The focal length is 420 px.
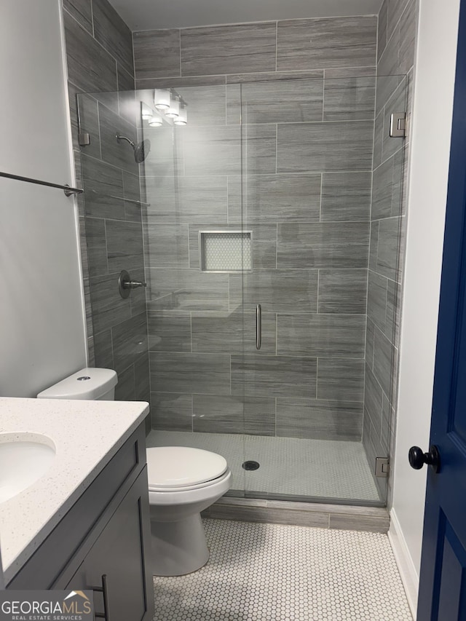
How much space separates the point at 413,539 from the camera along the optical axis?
171 cm

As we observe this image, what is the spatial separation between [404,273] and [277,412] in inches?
45.1

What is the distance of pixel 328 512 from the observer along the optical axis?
2.13m

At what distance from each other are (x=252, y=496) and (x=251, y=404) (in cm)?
51

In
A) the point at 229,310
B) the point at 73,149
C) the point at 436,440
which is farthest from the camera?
the point at 229,310

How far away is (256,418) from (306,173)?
1443 mm

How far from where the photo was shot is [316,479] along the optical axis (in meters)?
2.30

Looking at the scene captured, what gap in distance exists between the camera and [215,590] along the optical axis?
175 centimetres

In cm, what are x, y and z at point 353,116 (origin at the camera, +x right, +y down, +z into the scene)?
(63, -102, 221)

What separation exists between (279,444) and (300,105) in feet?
6.34

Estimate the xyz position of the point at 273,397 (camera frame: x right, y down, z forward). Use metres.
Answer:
(0.24, 0.52, 2.54)

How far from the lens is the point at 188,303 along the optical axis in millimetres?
2416

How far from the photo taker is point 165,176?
2.30 m

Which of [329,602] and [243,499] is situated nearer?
[329,602]

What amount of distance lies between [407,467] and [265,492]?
779 mm

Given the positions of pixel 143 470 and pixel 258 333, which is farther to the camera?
pixel 258 333

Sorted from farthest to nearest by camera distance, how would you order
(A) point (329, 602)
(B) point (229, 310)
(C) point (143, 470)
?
(B) point (229, 310)
(A) point (329, 602)
(C) point (143, 470)

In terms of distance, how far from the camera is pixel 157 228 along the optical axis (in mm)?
2357

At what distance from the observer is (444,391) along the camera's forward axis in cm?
96

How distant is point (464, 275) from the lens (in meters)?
0.86

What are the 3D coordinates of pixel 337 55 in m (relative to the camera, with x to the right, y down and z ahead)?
(0.63, -1.54, 2.53)

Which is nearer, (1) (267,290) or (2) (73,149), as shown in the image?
(2) (73,149)

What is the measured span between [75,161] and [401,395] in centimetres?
190
